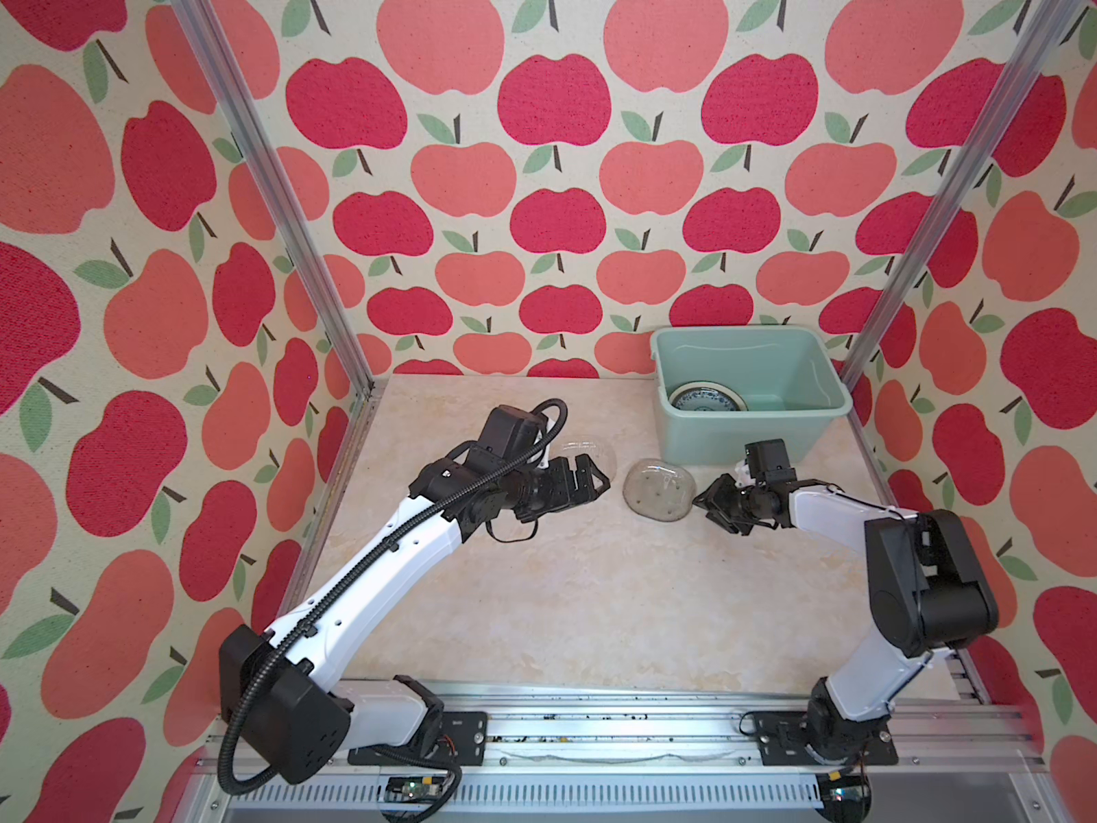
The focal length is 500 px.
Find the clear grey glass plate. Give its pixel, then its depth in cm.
(656, 489), 104.7 cm
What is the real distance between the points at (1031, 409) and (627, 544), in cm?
67.1
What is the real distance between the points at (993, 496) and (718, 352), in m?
0.547
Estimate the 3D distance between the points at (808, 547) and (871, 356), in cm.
50.7
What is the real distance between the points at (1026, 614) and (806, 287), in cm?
69.1
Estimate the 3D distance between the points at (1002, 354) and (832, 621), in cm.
51.8
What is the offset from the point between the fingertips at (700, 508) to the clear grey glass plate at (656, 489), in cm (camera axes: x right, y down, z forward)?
-7.5, -2.9, 6.9
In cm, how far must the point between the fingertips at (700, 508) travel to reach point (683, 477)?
9.1
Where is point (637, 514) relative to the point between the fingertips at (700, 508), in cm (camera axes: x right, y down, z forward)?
-12.0, 1.2, 1.0
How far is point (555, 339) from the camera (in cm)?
117.9
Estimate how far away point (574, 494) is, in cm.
65.8
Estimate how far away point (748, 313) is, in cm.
113.6
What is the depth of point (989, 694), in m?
0.837
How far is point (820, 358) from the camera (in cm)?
102.5
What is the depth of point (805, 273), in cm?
105.0
